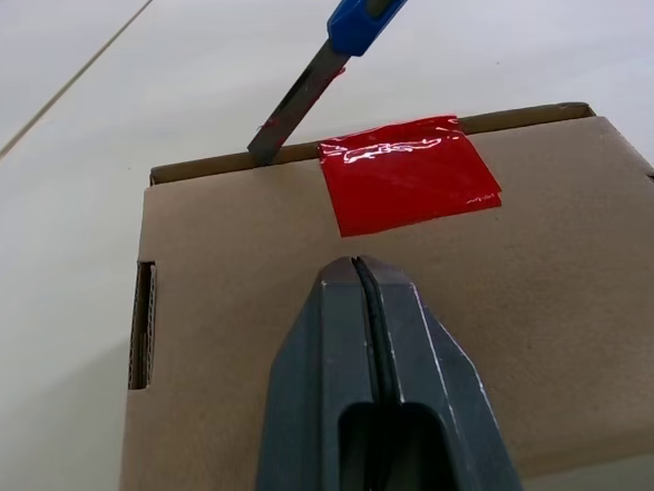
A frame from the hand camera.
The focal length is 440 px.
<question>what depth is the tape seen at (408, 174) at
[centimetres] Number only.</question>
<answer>12.6</answer>
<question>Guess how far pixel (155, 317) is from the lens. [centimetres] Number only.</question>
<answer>10.1</answer>
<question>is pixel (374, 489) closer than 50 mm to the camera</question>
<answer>No.</answer>
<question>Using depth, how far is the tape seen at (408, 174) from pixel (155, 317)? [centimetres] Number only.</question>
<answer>7.7</answer>
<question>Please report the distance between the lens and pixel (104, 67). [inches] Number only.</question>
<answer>11.0</answer>
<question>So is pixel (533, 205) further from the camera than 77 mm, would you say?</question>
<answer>Yes.</answer>
